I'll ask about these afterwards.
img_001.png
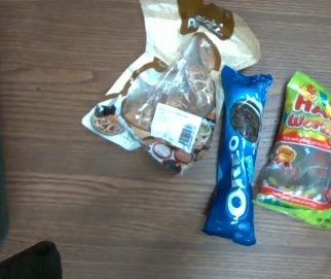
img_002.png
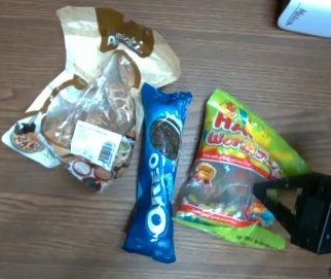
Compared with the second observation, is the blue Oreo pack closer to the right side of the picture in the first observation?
yes

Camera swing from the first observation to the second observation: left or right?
right

